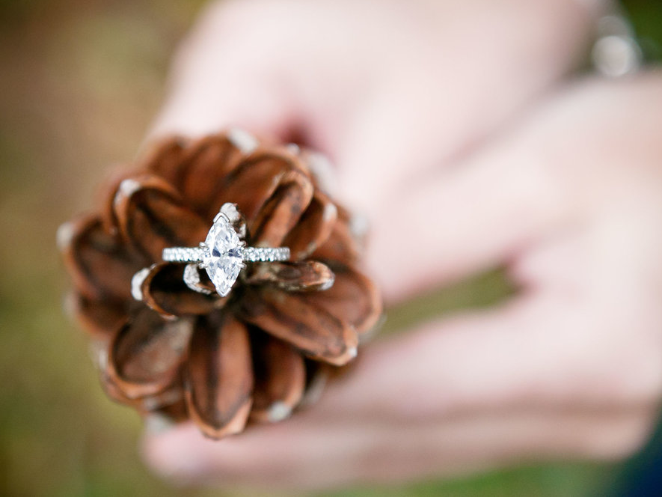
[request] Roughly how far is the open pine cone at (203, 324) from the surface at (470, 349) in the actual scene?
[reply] 7.9 centimeters
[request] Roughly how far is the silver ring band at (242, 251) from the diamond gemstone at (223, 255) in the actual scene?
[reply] 0.3 centimeters
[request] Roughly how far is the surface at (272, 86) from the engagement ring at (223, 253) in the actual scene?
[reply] 9.4 centimeters
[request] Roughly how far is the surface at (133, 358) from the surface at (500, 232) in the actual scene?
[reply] 10.1 centimeters
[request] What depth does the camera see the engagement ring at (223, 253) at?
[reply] 12.9 centimeters
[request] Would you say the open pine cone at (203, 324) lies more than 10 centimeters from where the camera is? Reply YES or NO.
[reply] YES
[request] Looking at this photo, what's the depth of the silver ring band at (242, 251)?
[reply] 13.0 centimeters
